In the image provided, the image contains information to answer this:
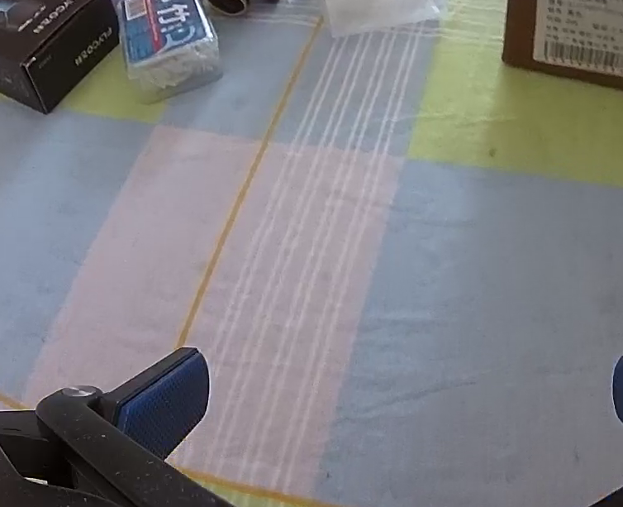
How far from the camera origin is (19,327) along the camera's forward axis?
0.266 meters

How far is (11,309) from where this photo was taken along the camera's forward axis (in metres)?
0.271

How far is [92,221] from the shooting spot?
0.936 ft

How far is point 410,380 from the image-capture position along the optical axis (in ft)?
0.756

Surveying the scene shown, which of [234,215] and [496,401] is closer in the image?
[496,401]

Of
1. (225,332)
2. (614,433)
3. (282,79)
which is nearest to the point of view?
(614,433)

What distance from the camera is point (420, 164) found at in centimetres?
27.2

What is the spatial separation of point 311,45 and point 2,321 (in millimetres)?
209

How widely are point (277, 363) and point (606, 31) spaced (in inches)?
8.43

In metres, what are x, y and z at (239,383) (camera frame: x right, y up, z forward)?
(-0.029, -0.051, 0.241)

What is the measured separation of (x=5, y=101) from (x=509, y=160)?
28.7 cm

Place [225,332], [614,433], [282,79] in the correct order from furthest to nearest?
[282,79], [225,332], [614,433]

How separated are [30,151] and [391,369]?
0.223 m

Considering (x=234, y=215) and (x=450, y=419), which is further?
(x=234, y=215)

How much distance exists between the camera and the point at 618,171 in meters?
0.256

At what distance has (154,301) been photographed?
262mm

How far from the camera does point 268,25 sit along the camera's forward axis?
0.328 metres

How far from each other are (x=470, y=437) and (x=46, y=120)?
270 mm

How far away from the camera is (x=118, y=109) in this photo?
0.315 meters

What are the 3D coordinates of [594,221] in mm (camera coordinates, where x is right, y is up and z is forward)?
(121, 13, 247)

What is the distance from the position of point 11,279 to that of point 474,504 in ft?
0.749

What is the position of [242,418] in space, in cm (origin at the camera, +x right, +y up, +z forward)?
(-2.8, -6.3, 23.4)

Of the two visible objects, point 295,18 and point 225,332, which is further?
point 295,18
